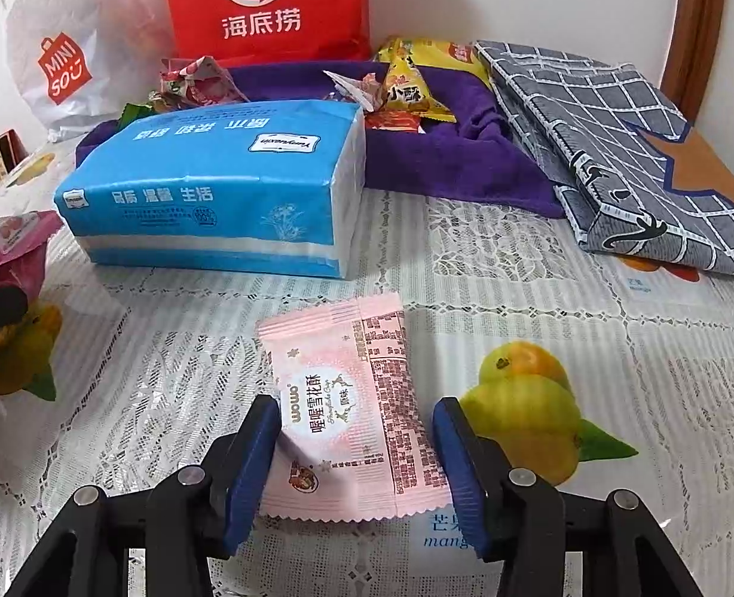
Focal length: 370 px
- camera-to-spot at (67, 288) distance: 16 cm
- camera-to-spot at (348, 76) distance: 34 cm
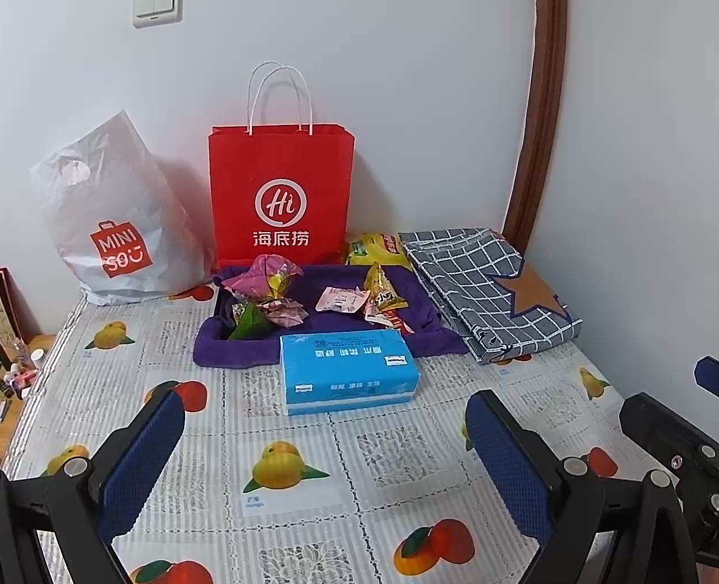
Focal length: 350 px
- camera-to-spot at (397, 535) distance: 27 cm
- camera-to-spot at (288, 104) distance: 56 cm
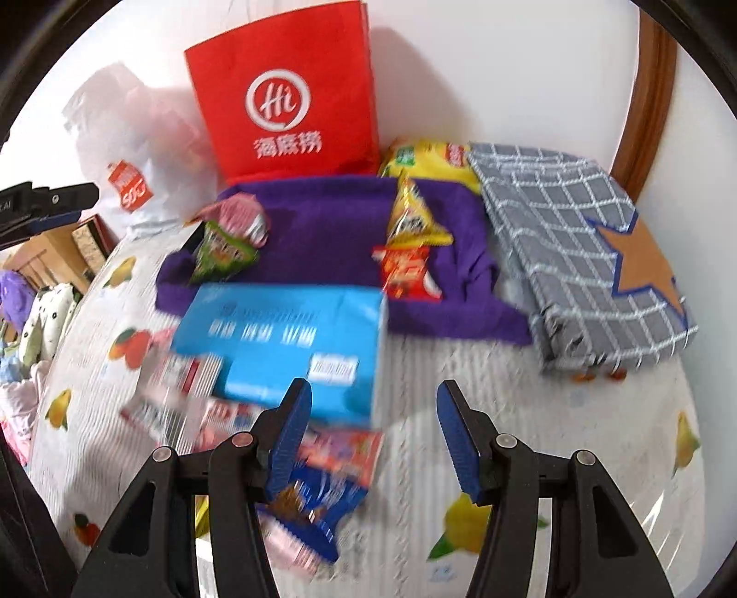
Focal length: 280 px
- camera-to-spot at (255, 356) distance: 16 cm
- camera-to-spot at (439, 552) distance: 13 cm
